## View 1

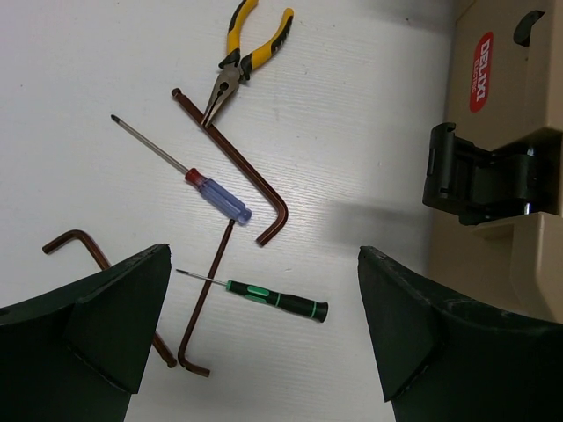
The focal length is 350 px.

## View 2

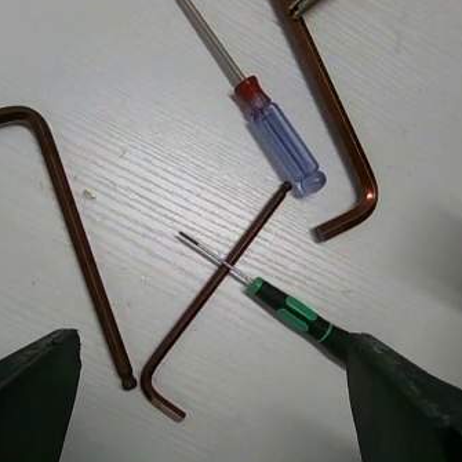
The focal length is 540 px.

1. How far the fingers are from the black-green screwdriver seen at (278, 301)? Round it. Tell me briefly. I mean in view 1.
Estimated at 0.19 meters.
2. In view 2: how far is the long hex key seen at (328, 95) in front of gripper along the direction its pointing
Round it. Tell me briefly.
Roughly 0.20 meters ahead of the tips.
